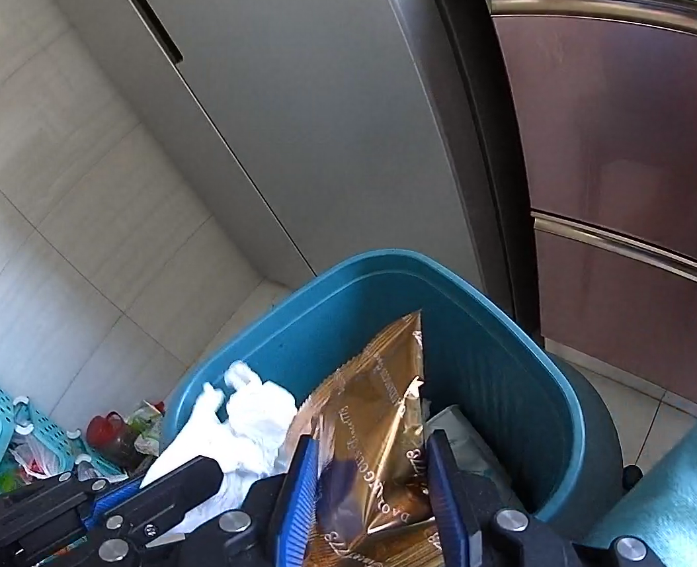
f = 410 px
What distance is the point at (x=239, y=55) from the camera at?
approximately 53.2cm

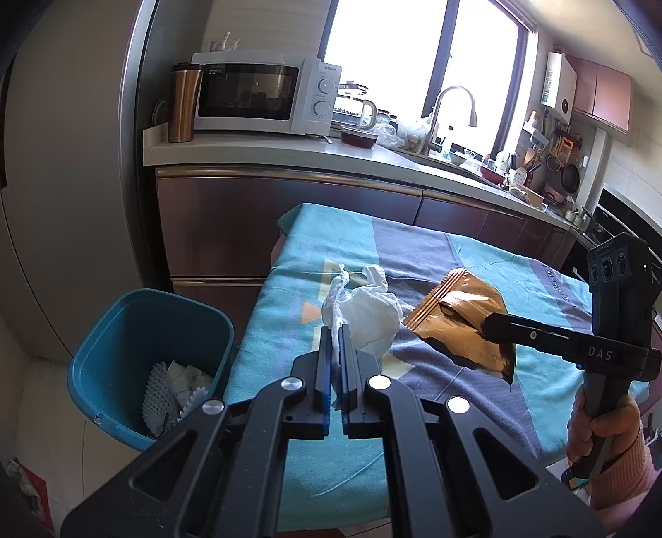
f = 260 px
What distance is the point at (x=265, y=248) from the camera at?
approximately 66.7cm

